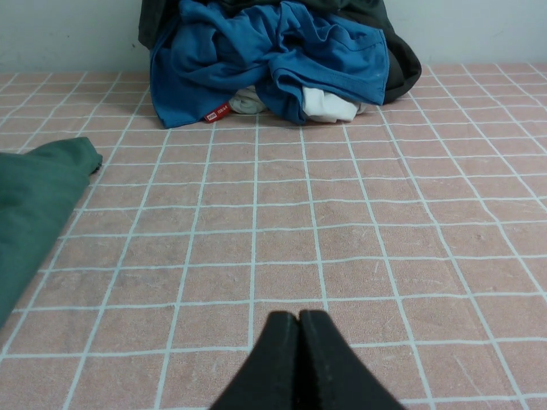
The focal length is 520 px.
The spot at (61, 340) appears at a camera distance of 32.1 cm.
Comparing the spot at (481, 64) with the spot at (453, 358), the nearer to the camera is the spot at (453, 358).
Measured from the camera, the spot at (6, 317) is 32.9 cm away.
The real-world distance between the spot at (453, 358) and the spot at (481, 64) is approximately 56.4 cm.
